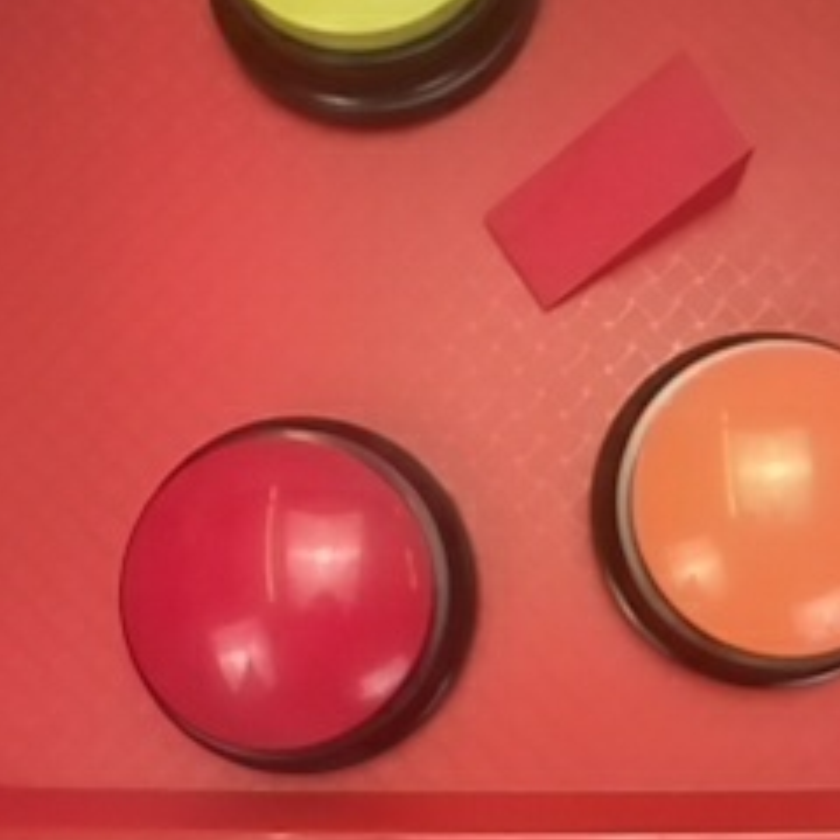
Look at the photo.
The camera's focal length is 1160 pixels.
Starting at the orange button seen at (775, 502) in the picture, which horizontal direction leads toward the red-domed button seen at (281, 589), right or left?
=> left
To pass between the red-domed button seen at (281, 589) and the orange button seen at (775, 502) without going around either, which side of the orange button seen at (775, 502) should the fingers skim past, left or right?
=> left
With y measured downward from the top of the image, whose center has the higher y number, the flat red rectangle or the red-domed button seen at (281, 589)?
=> the red-domed button
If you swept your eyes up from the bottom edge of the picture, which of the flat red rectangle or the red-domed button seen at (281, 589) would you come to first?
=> the red-domed button
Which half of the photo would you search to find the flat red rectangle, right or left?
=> right
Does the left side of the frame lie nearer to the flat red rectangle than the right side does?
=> no
